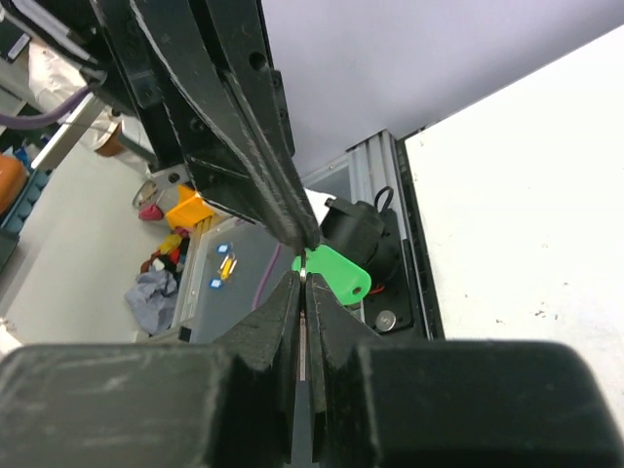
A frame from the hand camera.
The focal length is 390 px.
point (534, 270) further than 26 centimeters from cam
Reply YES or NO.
YES.

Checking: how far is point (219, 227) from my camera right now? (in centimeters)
About 95.0 centimeters.

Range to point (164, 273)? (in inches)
About 95.3 inches.

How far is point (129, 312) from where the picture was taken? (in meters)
About 2.380 meters.

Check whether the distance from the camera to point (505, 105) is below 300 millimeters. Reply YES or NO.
NO.

